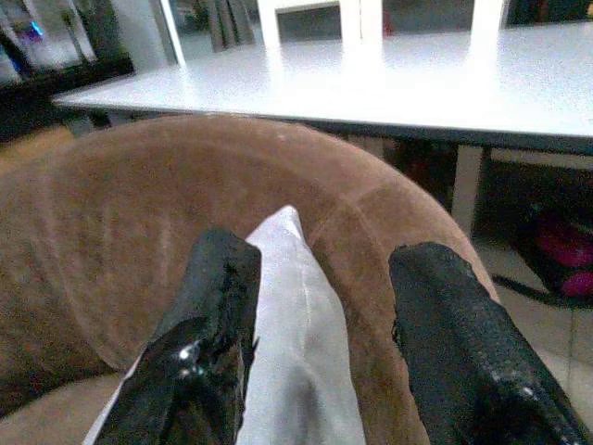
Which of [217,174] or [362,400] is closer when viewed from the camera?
[362,400]

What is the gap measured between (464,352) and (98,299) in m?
0.558

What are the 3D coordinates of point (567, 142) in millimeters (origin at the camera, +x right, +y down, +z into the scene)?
(250, -70, 345)

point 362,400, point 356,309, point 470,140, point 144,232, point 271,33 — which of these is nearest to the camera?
point 362,400

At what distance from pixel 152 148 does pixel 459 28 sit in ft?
2.619

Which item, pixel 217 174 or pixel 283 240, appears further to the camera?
pixel 217 174

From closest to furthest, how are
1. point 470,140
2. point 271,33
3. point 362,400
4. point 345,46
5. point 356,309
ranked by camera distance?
point 362,400 < point 356,309 < point 470,140 < point 345,46 < point 271,33

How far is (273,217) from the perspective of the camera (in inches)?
11.45

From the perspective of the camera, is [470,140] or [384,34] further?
[384,34]

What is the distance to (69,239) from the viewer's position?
0.522 m

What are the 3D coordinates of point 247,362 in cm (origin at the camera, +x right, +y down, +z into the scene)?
(-0.9, 2.7, 7.1)

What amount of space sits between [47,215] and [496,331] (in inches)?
23.77

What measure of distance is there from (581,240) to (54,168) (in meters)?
1.183

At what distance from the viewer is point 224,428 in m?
0.062

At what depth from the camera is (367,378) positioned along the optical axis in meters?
0.252

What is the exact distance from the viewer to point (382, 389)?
9.48 inches

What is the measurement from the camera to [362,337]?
269 millimetres

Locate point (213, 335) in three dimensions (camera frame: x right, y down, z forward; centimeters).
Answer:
(-1.3, 1.9, 6.1)

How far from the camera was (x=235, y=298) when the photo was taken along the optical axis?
0.069 m

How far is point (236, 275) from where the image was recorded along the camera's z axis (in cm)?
7.4

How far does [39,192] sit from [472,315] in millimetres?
616

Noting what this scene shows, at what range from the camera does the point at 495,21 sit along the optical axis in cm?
85.9
